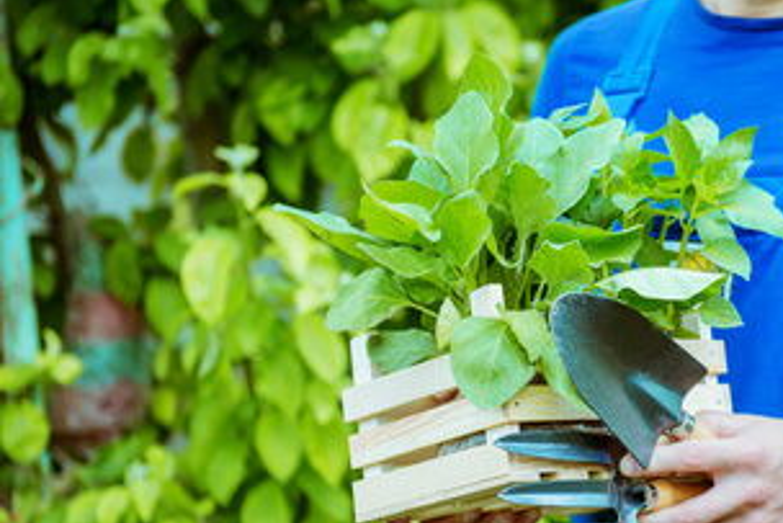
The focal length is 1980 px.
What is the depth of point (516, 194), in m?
1.370
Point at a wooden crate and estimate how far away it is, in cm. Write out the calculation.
Location: (462, 436)
Endpoints: (354, 452), (725, 390)
Apparent size = √((725 - 354)² + (452 - 390)²) = 376 px
Actual size ≈ 27.0 cm
Distance from the camera = focal length × actual size / apparent size = 1980 × 27.0 / 376 = 142.2 cm
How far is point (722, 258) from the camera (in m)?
1.415
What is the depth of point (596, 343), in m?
1.341
